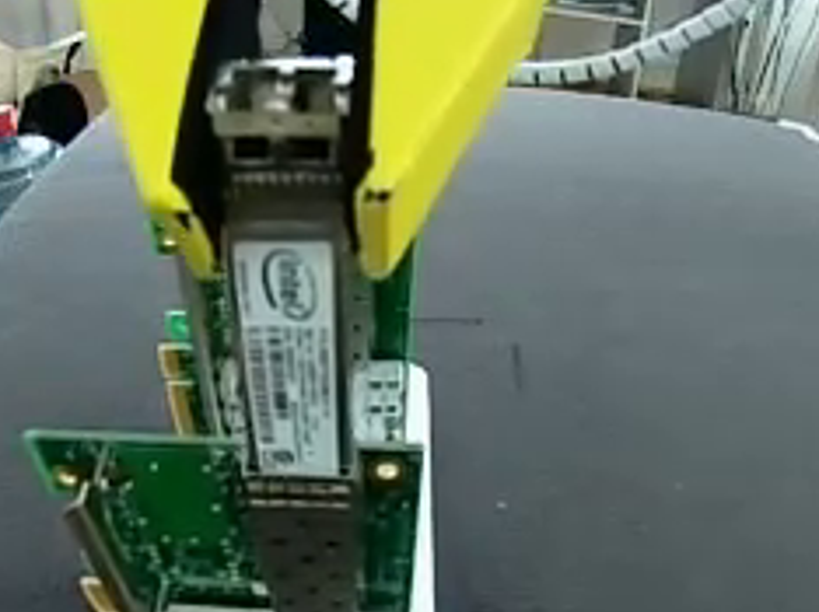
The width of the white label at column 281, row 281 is 1.2 cm.
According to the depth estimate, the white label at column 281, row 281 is 8.6 cm from the camera.
